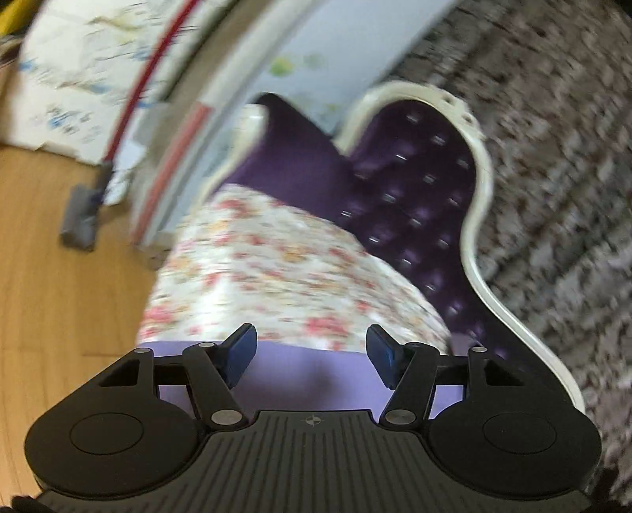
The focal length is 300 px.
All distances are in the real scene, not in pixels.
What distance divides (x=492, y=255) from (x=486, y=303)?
13.9 cm

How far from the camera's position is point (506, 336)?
667 millimetres

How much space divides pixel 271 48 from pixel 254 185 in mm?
373

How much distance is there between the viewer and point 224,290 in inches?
11.42

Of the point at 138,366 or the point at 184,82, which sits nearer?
the point at 138,366

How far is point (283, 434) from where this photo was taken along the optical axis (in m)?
0.055

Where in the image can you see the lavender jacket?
(311, 379)

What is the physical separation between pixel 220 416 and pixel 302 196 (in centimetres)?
56.4

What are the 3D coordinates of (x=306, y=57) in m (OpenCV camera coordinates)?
(-0.014, -0.532, 0.624)

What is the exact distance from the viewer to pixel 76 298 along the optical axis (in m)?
0.487

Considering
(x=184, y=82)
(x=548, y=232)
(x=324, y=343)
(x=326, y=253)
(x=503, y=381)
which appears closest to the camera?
(x=503, y=381)

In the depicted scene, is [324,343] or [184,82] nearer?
[324,343]

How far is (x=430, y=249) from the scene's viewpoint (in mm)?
771

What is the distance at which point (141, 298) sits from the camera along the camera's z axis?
628mm

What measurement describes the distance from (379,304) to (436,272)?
17.78 inches

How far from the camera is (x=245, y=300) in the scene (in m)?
0.292

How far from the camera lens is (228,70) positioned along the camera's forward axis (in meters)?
0.556

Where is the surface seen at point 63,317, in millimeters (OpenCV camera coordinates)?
(-507, 110, 434)
